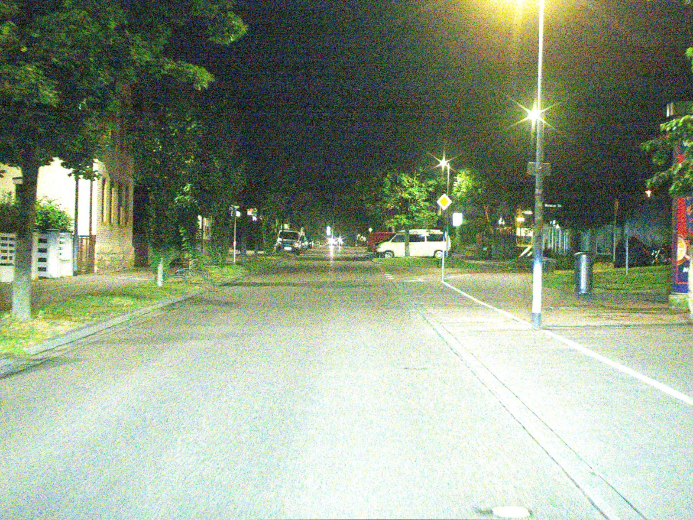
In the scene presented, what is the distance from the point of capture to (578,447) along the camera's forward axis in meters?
10.7

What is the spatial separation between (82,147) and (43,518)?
14.2m

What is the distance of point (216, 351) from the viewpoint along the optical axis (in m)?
20.5

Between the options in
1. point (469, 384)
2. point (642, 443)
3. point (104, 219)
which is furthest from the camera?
point (104, 219)

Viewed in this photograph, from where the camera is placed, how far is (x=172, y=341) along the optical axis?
22.3 metres

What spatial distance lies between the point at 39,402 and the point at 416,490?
5927 millimetres

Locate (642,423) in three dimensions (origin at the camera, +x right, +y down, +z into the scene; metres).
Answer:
(2.40, 1.31, 11.98)

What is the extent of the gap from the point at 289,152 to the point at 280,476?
197ft

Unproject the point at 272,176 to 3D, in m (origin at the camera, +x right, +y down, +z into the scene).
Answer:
(-3.60, -4.05, 72.19)

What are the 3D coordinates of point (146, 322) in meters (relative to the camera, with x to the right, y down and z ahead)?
(-3.66, 1.14, 27.19)

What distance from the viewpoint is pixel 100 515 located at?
8297 millimetres

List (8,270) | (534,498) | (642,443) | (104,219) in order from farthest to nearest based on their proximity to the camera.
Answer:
(104,219) → (8,270) → (642,443) → (534,498)

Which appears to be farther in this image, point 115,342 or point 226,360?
point 115,342

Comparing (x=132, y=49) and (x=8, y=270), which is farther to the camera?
(x=8, y=270)

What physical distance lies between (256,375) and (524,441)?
19.4 feet

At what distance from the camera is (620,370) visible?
16636 millimetres

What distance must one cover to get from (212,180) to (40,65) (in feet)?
64.1

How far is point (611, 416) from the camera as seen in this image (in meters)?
12.4

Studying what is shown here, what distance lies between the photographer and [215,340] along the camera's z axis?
2223 centimetres

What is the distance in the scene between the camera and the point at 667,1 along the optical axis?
21.3 meters

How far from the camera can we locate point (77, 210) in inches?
2112

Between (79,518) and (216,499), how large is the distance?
3.02 ft

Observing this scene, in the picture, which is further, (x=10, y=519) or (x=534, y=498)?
(x=534, y=498)
